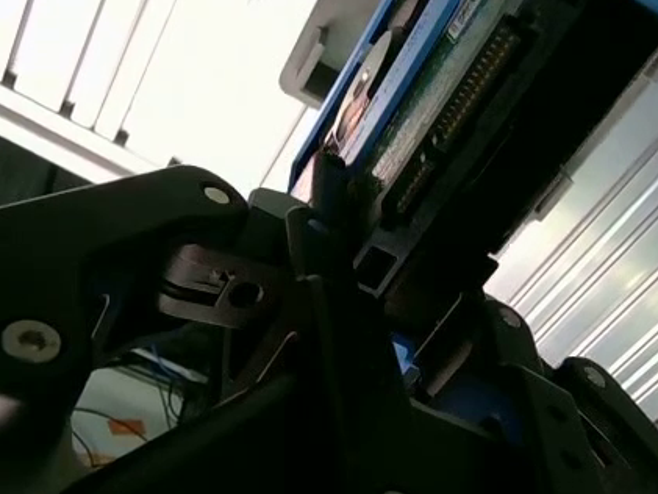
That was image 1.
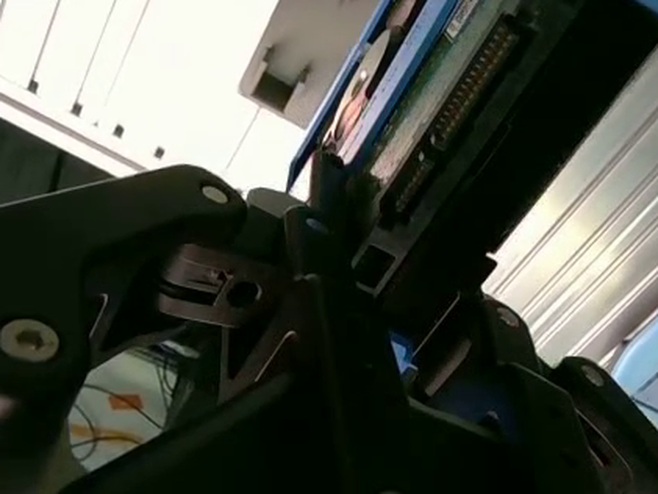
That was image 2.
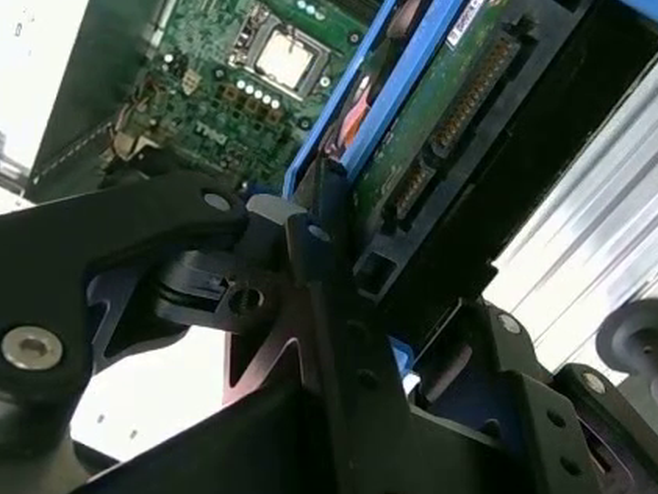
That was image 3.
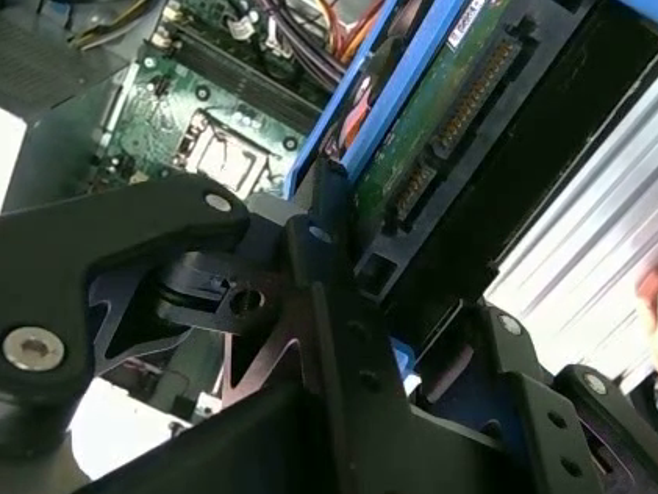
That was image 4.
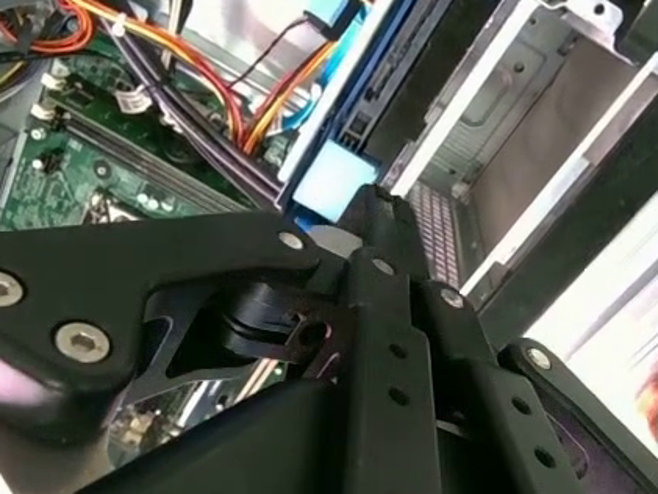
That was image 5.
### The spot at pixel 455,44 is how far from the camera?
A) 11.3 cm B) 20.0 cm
B

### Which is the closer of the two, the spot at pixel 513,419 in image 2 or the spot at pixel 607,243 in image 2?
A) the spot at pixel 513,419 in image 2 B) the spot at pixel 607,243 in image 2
A

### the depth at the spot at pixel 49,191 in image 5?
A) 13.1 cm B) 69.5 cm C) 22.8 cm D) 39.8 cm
D

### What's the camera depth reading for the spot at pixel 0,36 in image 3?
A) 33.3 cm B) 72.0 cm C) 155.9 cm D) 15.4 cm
A

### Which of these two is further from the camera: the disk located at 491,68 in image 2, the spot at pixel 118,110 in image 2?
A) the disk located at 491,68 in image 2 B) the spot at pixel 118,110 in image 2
B

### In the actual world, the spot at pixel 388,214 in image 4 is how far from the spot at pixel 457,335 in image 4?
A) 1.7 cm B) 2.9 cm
B

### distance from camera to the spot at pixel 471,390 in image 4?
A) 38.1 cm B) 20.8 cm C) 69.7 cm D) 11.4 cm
D

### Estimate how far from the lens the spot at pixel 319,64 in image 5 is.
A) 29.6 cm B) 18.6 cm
A

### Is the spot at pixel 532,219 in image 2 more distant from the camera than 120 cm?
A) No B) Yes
A

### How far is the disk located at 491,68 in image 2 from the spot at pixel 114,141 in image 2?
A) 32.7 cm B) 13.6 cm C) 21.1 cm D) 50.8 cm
D

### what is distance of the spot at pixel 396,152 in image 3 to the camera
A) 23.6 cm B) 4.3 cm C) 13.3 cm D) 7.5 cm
C

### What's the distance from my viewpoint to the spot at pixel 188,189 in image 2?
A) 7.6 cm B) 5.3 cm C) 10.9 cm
C

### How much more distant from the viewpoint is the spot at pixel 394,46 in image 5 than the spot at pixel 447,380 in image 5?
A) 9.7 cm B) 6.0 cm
A

